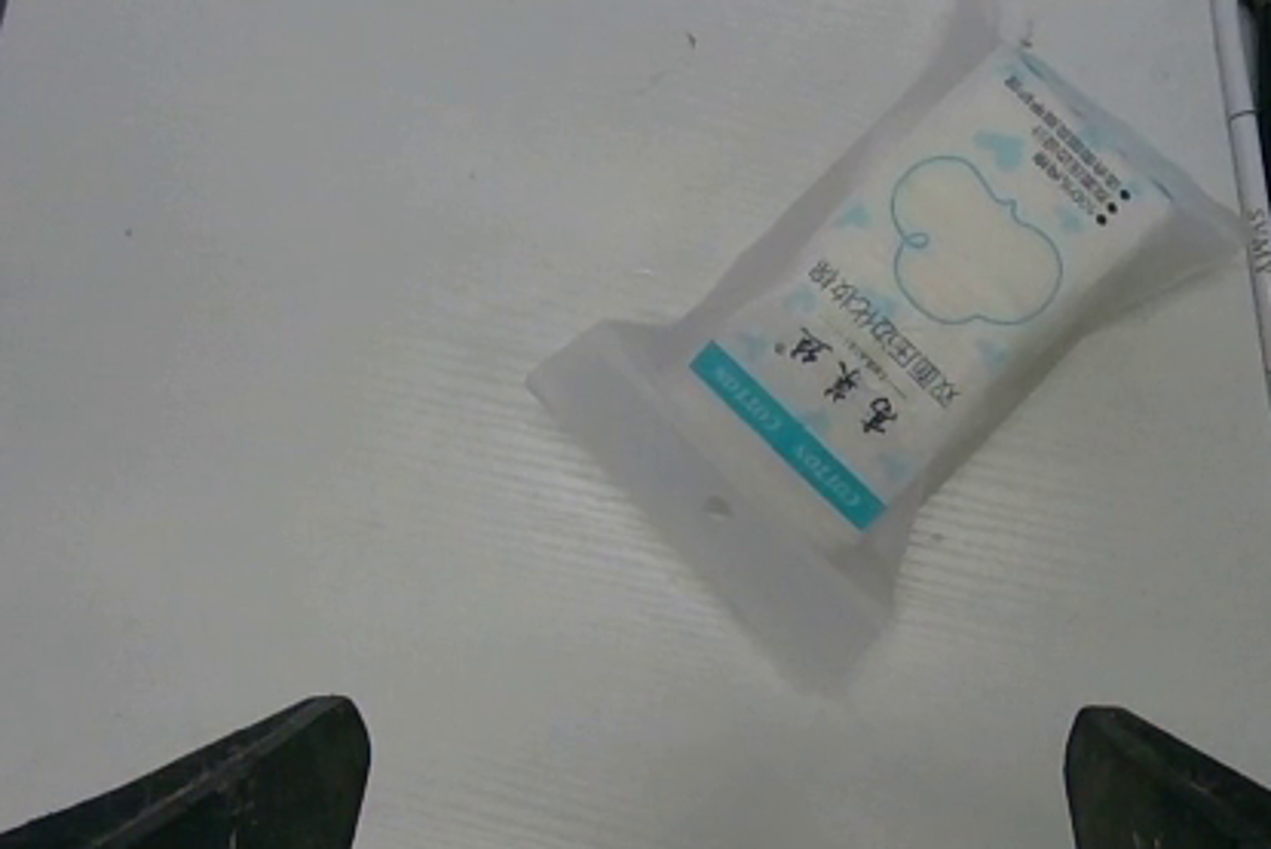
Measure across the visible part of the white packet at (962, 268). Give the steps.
Real size ≈ 16.2 cm
Endpoints: (671, 539), (1120, 122)
Apparent size = sqrt((1120 - 671)^2 + (539 - 122)^2) = 613 px
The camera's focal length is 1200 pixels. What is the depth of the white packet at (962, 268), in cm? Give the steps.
Depth = focal length * real size / apparent size = 1200 * 16.2 / 613 = 31.7 cm
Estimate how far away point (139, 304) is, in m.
0.338
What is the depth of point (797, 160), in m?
0.338
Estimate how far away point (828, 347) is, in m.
0.296
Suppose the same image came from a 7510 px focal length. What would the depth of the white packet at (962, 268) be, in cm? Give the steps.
Depth = focal length * real size / apparent size = 7510 * 16.2 / 613 = 198.5 cm
